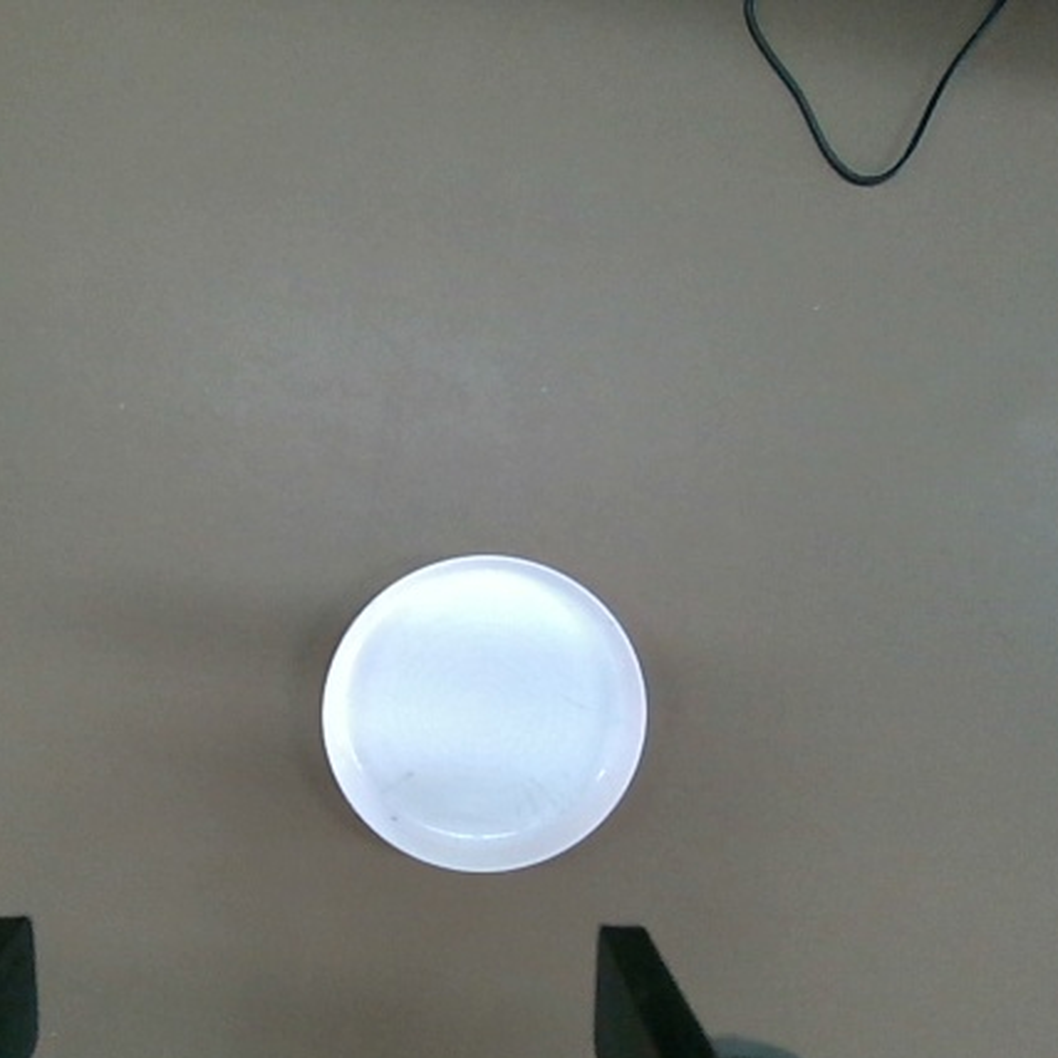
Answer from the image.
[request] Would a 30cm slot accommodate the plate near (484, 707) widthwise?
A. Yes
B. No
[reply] A.
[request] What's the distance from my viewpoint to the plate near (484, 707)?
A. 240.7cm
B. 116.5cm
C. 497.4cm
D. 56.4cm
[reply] D.
